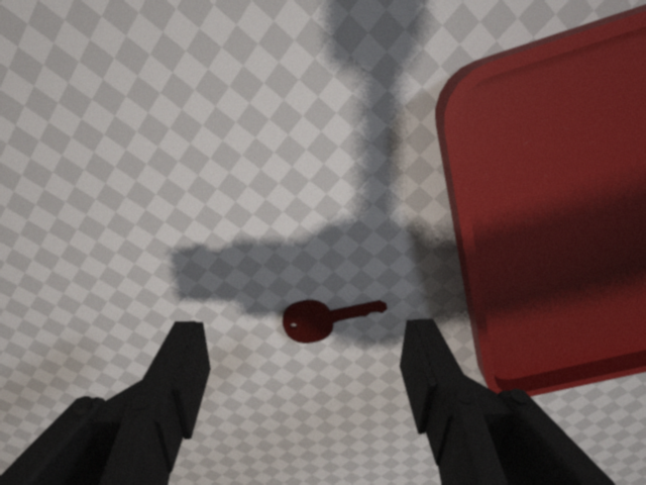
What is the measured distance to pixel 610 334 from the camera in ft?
0.684

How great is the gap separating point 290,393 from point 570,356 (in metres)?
0.159

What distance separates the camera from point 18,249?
0.183 m

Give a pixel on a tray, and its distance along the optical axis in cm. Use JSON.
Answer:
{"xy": [552, 204], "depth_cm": 17.3}

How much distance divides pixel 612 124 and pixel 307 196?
0.127 meters

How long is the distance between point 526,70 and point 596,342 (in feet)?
0.499

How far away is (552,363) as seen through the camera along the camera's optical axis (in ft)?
0.714

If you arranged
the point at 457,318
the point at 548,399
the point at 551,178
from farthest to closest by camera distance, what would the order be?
the point at 548,399
the point at 457,318
the point at 551,178

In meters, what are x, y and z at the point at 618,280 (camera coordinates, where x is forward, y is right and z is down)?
(0.192, 0.145, 0.019)

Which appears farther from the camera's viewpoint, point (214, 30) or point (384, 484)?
point (384, 484)

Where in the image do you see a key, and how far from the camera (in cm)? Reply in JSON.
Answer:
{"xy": [321, 318], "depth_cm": 20.1}

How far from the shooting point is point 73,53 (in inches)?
5.71

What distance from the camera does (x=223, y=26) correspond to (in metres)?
0.142

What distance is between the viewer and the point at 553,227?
7.01 inches

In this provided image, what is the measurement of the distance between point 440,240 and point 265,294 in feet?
0.293

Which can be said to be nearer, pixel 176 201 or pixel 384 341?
pixel 176 201

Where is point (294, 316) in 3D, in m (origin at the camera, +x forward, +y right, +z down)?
(0.200, -0.015, 0.038)

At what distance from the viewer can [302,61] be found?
0.483 feet

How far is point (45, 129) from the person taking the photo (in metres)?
0.158
